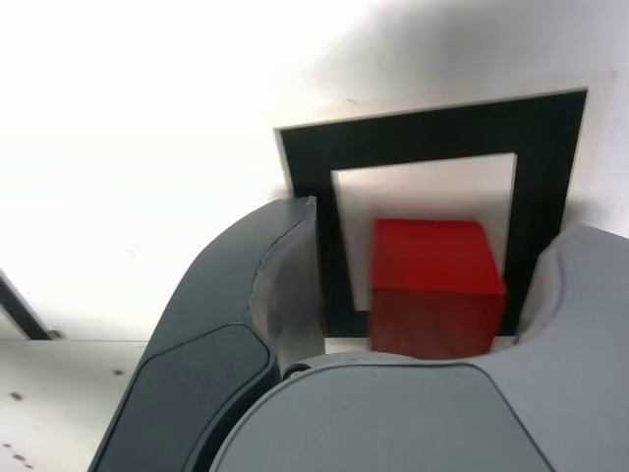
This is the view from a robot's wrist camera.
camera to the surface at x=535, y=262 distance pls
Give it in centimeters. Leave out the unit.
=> 14.8
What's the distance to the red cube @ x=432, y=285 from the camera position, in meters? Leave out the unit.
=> 0.115
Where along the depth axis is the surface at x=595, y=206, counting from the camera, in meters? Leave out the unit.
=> 0.132
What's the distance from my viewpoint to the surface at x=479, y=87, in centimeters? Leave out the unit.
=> 11.7
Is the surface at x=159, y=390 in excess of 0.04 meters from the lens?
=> Yes
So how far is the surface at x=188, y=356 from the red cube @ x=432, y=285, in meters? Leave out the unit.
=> 0.074
